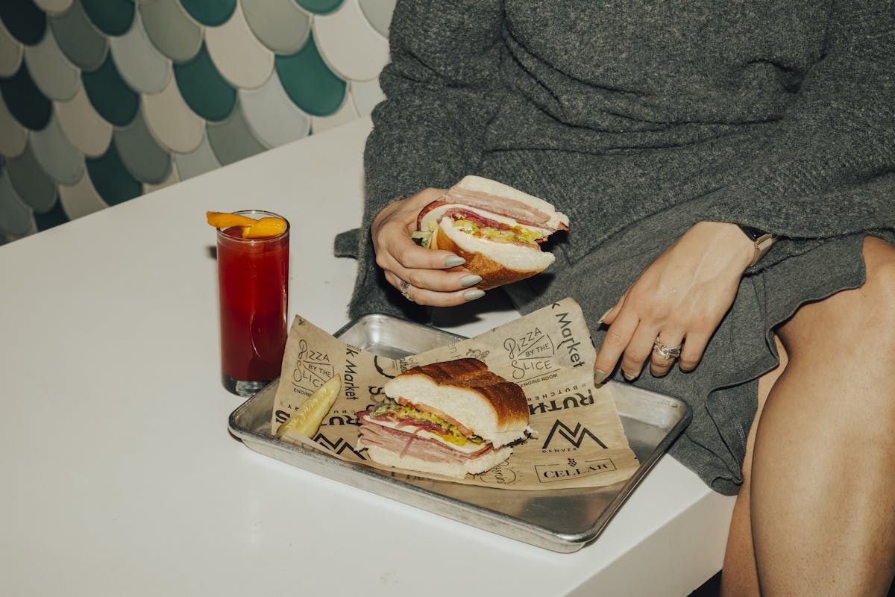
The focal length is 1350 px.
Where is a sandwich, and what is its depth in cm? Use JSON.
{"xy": [446, 420], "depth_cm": 101.2}
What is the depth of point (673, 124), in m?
1.153
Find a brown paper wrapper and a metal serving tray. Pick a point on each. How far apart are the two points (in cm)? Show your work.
Brown paper wrapper: pixel (510, 355), depth ≈ 110.9 cm
Metal serving tray: pixel (473, 501), depth ≈ 96.6 cm
Offset in the image plane ≈ 10.4 cm
Depth offset = 110.9 - 96.6 = 14.3 cm
Straight-line distance = sqrt(offset in the image plane^2 + depth offset^2) = sqrt(10.4^2 + 14.3^2) = 17.7 cm
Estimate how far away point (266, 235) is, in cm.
102.2
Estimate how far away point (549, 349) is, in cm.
110.0
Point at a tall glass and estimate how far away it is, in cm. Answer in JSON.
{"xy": [251, 306], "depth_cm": 104.4}
